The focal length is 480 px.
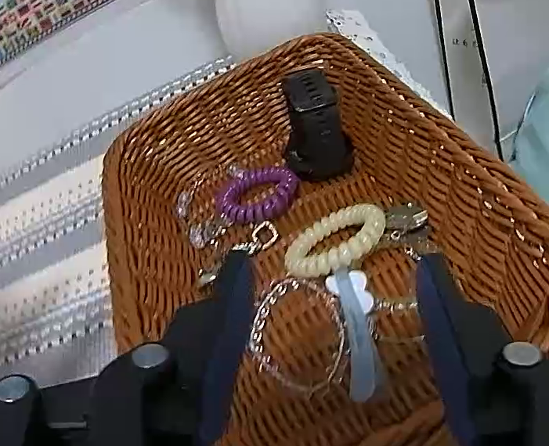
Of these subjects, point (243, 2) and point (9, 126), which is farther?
point (9, 126)

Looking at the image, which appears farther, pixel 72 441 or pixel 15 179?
pixel 15 179

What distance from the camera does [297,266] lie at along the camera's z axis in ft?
0.801

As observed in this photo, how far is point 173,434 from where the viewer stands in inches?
2.86

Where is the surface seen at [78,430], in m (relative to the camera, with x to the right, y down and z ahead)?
(-0.035, 0.038, 0.076)

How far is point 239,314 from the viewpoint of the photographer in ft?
0.345

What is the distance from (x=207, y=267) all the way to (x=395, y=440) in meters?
0.181

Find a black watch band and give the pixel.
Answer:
(316, 122)

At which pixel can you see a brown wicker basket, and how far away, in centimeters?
[535, 216], 17.7 centimeters

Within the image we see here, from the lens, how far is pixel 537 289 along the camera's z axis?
17.8 centimetres

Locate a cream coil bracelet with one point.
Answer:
(335, 239)

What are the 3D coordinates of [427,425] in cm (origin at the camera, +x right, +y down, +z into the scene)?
(4.8, 6.9, 14.5)

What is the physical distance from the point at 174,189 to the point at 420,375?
0.776 ft

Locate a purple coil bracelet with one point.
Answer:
(257, 192)

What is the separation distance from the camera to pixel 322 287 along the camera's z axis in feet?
0.829

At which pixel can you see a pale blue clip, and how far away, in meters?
(359,341), 0.216 meters

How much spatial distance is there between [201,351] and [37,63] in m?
0.498

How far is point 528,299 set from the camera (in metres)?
0.186

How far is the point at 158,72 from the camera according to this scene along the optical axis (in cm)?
50.6

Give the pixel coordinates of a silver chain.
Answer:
[284,341]

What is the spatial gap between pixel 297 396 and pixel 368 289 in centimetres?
6.7

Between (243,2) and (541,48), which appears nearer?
(243,2)

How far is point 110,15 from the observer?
0.455 m
